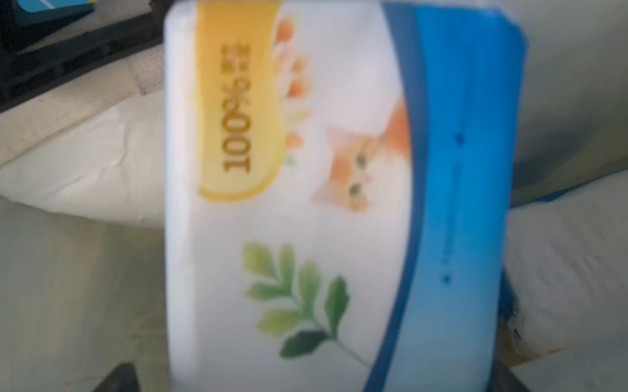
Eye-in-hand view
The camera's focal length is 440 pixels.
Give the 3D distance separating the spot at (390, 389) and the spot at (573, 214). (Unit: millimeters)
182 millimeters
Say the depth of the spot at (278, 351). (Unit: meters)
0.079 meters
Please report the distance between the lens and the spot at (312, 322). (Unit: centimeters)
7.8 centimeters
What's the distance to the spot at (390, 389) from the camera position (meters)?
0.082 meters
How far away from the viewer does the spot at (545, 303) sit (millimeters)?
217 millimeters
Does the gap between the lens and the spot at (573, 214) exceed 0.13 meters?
yep
